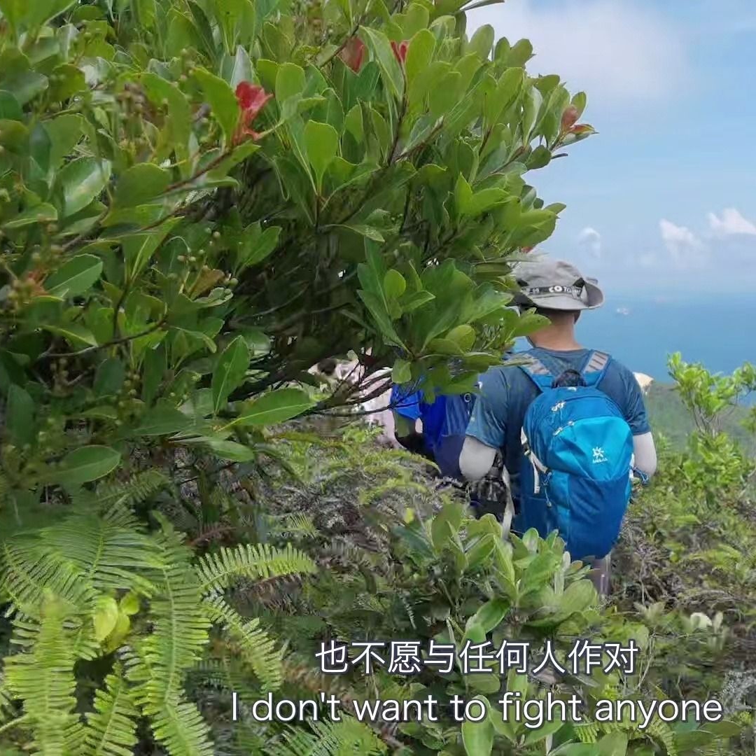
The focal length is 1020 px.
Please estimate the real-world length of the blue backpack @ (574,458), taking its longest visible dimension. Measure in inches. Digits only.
19.2

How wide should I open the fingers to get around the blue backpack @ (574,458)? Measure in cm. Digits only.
29.1

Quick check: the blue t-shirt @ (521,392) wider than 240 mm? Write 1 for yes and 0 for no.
1

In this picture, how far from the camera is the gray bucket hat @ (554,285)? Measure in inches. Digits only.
113.3

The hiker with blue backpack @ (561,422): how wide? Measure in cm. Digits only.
49.5

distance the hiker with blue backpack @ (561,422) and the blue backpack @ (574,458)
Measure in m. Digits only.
0.104

